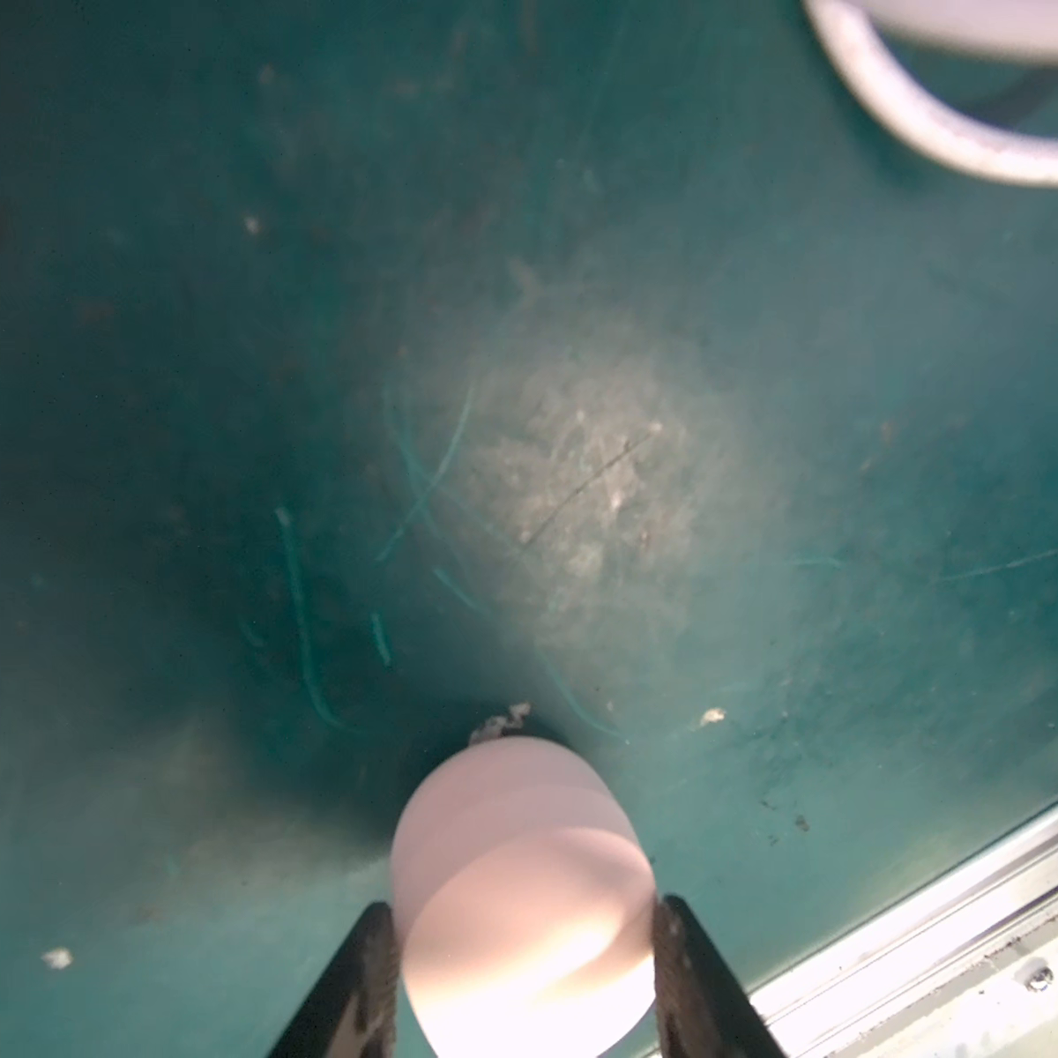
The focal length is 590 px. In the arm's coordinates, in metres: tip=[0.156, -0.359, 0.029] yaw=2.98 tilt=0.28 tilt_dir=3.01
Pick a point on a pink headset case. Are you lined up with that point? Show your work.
Pink headset case: pixel (516, 851)
Where the gripper would land: (527, 911)
Error right in the picture ≈ -0.003 m
Error up in the picture ≈ 0.020 m
Picture right, in the arm's axes = (cos(yaw), sin(yaw)) = (cos(2.98), sin(2.98)) = (-0.987, 0.161)
Picture up, in the arm's axes = (-sin(yaw), cos(yaw)) = (-0.161, -0.987)
Move = error right × picture right + error up × picture up = -0.003 × (-0.987, 0.161) + 0.020 × (-0.161, -0.987) = (0.000, -0.020) m
New position = tip + move = (0.156, -0.359) + (0.000, -0.020) = (0.156, -0.379) m
Distance to move = √(0.000² + (-0.020)²) = 0.02000 m
Lined up (within 0.02 m)? 0.02000 ≥ 0.02, so no
